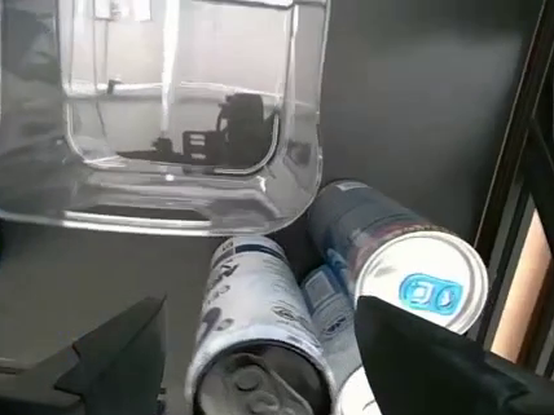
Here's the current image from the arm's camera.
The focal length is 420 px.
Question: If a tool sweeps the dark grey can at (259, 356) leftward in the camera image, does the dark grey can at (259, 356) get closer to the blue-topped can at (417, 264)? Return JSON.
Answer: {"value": "no"}

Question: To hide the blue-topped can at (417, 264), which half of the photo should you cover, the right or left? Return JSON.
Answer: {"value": "right"}

